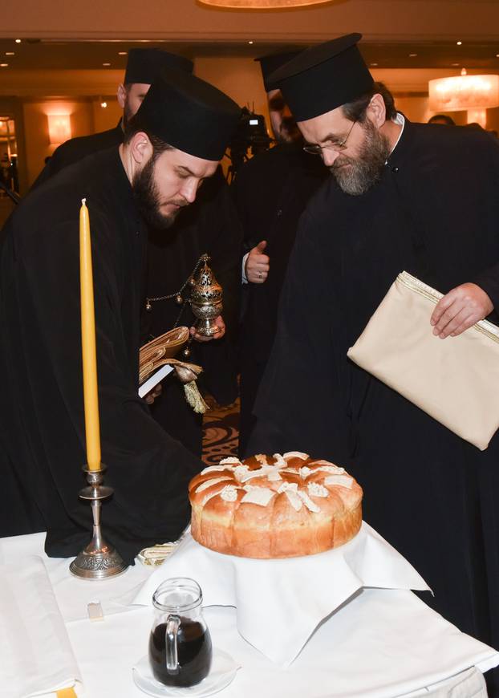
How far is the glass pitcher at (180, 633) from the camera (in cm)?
106.4
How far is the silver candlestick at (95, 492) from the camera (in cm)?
145.4
